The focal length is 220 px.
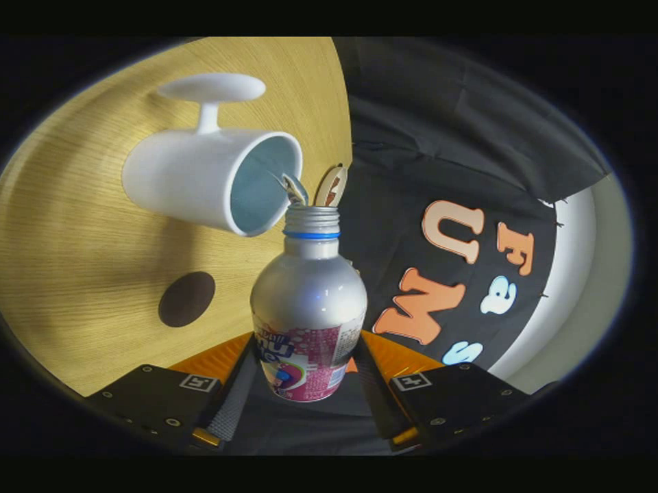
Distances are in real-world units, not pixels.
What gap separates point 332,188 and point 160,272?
54.3 cm

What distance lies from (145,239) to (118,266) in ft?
0.114

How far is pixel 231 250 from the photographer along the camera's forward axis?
28.5cm

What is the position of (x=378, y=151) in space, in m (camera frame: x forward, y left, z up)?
(0.839, -0.212, 0.448)

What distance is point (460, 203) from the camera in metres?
0.819

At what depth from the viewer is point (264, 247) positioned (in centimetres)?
39.5

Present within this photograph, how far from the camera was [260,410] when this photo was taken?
73.4 cm

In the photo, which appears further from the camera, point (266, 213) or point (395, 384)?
point (266, 213)

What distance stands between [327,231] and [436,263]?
2.727ft

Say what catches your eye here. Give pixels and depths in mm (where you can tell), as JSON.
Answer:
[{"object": "silver bottle", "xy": [308, 301], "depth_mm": 91}, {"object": "dark round coaster", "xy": [186, 299], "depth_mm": 222}, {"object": "white mug", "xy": [198, 179], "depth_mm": 82}, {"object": "wooden table", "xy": [82, 226]}]

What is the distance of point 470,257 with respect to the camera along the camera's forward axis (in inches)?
31.15

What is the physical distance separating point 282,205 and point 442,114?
895 millimetres

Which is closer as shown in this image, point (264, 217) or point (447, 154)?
point (264, 217)

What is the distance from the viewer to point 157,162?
0.268ft

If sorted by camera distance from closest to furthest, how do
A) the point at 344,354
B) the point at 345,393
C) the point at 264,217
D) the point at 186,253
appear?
the point at 344,354 < the point at 264,217 < the point at 186,253 < the point at 345,393

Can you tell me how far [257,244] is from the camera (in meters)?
0.358

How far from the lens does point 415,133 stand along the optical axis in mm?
749

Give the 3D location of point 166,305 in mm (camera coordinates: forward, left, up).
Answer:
(187, 173, -72)
